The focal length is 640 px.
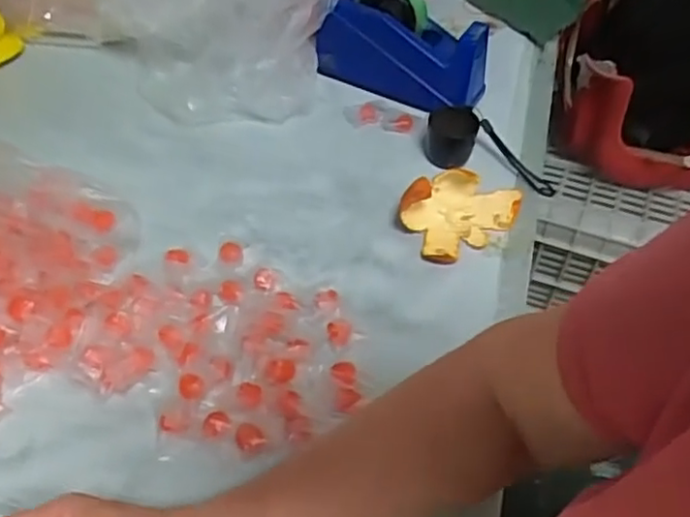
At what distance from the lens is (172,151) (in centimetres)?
72.0

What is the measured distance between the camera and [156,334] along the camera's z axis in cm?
52.7

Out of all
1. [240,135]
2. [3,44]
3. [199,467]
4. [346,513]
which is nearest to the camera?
[346,513]

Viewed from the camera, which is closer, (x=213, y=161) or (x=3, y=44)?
(x=213, y=161)

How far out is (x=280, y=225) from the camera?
0.637m

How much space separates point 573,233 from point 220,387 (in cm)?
54.5

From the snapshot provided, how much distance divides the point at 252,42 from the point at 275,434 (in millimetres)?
450

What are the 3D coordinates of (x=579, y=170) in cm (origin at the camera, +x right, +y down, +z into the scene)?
(33.9, -12.7, 92.4)

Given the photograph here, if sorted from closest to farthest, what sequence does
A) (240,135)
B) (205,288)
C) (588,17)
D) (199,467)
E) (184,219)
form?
(199,467) → (205,288) → (184,219) → (240,135) → (588,17)

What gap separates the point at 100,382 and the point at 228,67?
400mm

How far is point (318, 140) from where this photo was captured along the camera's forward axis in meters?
0.707

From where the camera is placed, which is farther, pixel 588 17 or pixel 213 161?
pixel 588 17

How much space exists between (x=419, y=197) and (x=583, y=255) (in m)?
0.376

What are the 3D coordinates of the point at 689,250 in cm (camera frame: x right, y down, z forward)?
(14.2, -0.3, 26.2)

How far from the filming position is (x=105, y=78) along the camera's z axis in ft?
2.556

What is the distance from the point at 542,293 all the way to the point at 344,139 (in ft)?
1.373

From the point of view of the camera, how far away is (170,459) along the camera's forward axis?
0.473 m

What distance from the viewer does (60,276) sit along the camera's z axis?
0.554 meters

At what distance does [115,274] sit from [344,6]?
1.261 feet

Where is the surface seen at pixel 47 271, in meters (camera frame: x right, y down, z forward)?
(-0.256, 0.011, 0.549)

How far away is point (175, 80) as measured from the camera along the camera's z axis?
77.3cm

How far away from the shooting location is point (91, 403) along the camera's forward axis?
50.3cm

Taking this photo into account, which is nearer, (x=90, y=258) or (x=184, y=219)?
(x=90, y=258)
